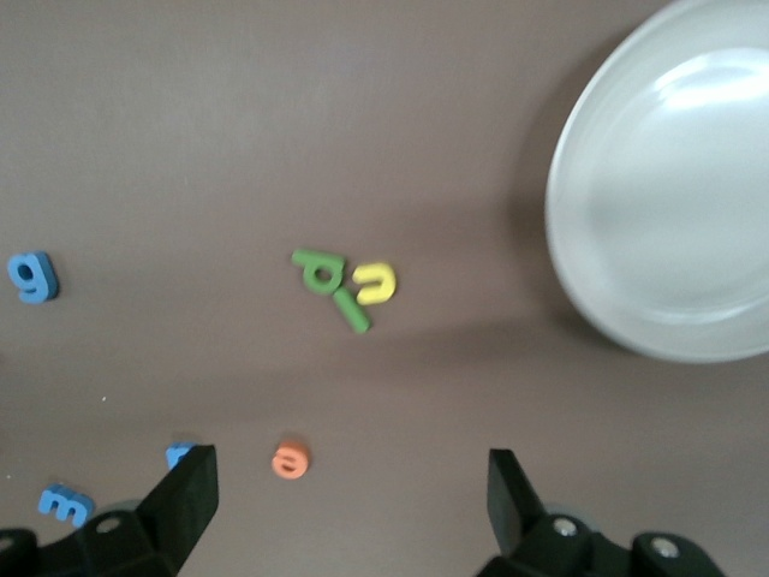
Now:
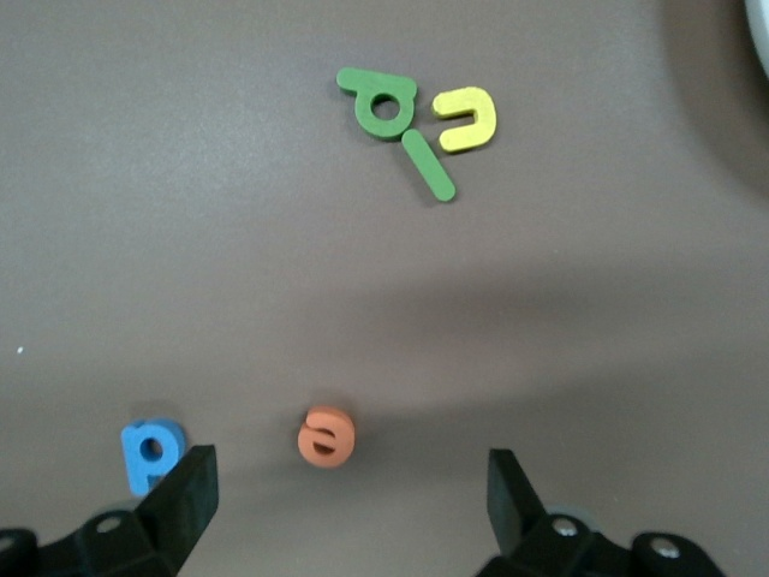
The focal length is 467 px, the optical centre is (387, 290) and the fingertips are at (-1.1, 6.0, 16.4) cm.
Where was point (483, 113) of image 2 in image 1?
[386, 281]
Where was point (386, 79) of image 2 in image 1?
[323, 259]
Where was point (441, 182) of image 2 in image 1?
[360, 320]
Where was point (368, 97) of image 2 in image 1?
[311, 270]
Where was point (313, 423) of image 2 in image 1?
[281, 452]
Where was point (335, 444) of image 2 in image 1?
[296, 465]
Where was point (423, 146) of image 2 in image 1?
[348, 299]
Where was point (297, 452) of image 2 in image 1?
[271, 470]
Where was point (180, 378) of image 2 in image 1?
[199, 421]
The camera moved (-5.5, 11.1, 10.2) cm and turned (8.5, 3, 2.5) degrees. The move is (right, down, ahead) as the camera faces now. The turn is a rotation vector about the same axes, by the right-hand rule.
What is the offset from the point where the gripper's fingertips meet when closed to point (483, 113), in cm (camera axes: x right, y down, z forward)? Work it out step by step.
In image 1: (386, 281)
Lens distortion: small
Without the rotation = (386, 281) rotated by (-8.5, -3, -2.5) degrees = (363, 351)
Disparity in y = 351 − 113 = 238 px
Pixels from centre = 351 − 290 = 61 px
Depth = (focal length × move down − pixels from centre × move ahead) / disparity = (467 × 11.1 − 61 × 10.2) / 238 = (5183.7 − 622.2) / 238 = 4561.5 / 238 = 19.2 cm
Right of the camera = (x − centre x) × depth / focal length = (483 − 387) × 19.2 / 467 = 3.9 cm
Down from the camera = (y − centre y) × depth / focal length = (113 − 290) × 19.2 / 467 = -7.3 cm
Offset = (right, down, depth) − fingertips = (3.9, -7.3, 19.2) − (-1.1, 6.0, 16.4) = (5.0, -13.3, 2.8) cm
Between the fingers? no
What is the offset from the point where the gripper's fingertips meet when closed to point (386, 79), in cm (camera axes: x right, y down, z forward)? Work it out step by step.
In image 1: (323, 259)
Lens distortion: small
Without the rotation = (323, 259) rotated by (-8.5, -3, -2.5) degrees = (298, 332)
Disparity in y = 332 − 79 = 253 px
Pixels from centre = 332 − 290 = 42 px
Depth = (focal length × move down − pixels from centre × move ahead) / disparity = (467 × 11.1 − 42 × 10.2) / 253 = (5183.7 − 428.4) / 253 = 4755.3 / 253 = 18.8 cm
Right of the camera = (x − centre x) × depth / focal length = (386 − 387) × 18.8 / 467 = 0.0 cm
Down from the camera = (y − centre y) × depth / focal length = (79 − 290) × 18.8 / 467 = -8.5 cm
Offset = (right, down, depth) − fingertips = (0.0, -8.5, 18.8) − (-1.1, 6.0, 16.4) = (1.1, -14.5, 2.4) cm
Between the fingers? no
